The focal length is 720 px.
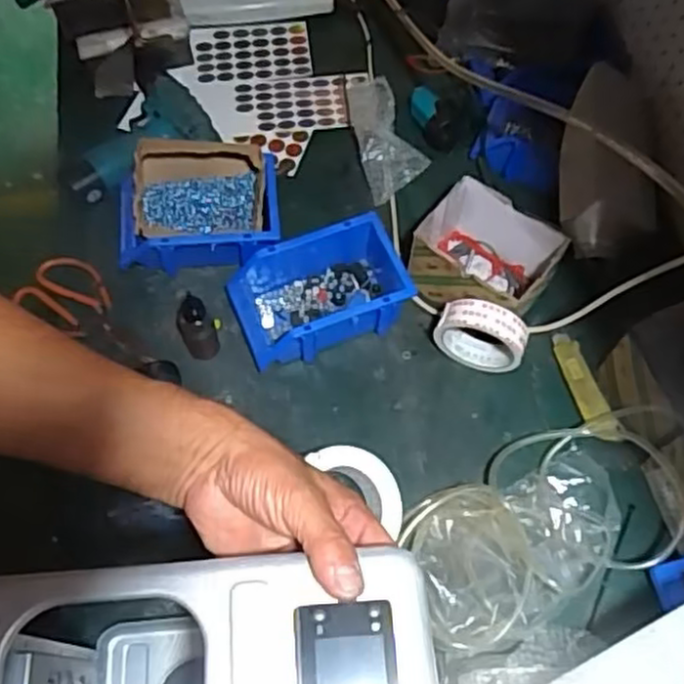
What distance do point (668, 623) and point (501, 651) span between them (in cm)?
16.2

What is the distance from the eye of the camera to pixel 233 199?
0.83 metres

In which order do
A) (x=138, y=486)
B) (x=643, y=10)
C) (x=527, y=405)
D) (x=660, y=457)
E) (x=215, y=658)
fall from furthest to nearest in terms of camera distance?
(x=643, y=10)
(x=527, y=405)
(x=660, y=457)
(x=138, y=486)
(x=215, y=658)

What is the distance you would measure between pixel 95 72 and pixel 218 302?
0.37 metres

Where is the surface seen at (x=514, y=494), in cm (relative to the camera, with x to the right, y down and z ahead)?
(17.6, 15.6, 73.7)

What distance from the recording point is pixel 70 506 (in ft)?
2.19

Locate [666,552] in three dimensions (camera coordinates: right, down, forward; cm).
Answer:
(30.0, 19.4, 66.7)

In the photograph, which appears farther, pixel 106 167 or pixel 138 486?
pixel 106 167

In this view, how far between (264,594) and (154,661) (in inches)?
13.32

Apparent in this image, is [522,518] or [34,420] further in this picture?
[522,518]

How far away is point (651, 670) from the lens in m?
0.56

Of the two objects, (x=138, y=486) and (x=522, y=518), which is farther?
(x=522, y=518)

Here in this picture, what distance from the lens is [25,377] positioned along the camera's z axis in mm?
401

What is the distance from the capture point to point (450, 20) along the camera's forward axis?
96.1 centimetres

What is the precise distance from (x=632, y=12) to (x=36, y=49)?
59.39 inches

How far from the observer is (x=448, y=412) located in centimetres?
79.1

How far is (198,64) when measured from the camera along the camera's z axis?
0.99 meters

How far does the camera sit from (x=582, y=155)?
0.81 metres

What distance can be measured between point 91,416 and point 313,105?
0.68m

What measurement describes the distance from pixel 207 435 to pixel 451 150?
61.2 centimetres

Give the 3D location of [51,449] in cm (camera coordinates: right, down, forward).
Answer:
(-16.9, 6.3, 41.9)

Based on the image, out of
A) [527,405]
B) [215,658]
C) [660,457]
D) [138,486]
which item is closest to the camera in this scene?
[215,658]

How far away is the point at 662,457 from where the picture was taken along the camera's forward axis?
708mm
